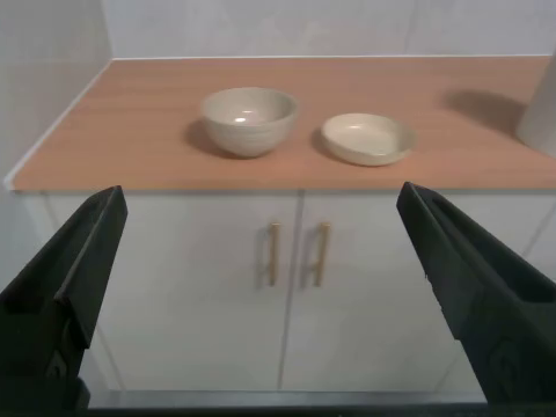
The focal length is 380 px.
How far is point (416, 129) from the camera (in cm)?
64.4
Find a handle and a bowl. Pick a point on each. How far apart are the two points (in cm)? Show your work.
Handle: pixel (323, 225), depth ≈ 57.7 cm
Bowl: pixel (249, 114), depth ≈ 60.8 cm
Difference across the image ≈ 21.1 cm
Depth difference = 60.8 − 57.7 = 3.1 cm
Straight-line distance = √(difference across the image² + depth difference²) = √(21.1² + 3.1²) = 21.3 cm
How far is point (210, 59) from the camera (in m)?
0.963
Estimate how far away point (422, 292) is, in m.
0.686
